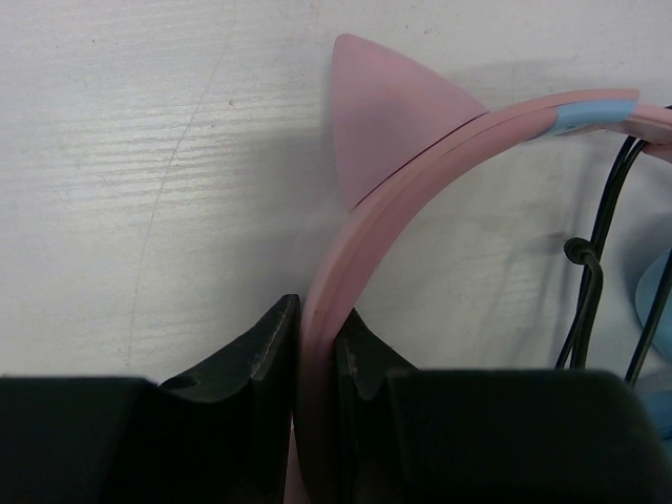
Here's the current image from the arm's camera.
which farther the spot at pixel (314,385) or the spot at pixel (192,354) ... spot at pixel (192,354)
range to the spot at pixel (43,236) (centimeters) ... 13.4
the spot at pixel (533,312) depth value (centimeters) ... 16.6
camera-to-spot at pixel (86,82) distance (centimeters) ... 12.7
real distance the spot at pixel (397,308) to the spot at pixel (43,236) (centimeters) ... 12.5
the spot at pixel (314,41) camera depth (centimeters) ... 13.4
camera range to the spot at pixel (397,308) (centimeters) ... 15.7
